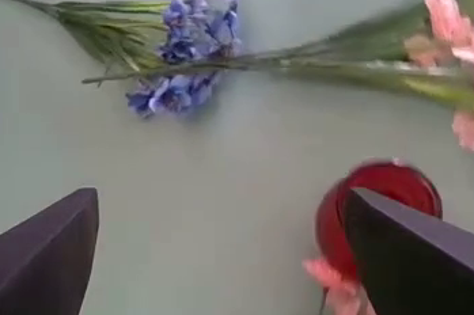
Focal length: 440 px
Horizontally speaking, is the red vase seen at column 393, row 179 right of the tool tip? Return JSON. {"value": true}
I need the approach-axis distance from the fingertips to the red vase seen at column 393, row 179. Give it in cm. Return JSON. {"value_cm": 8.2}
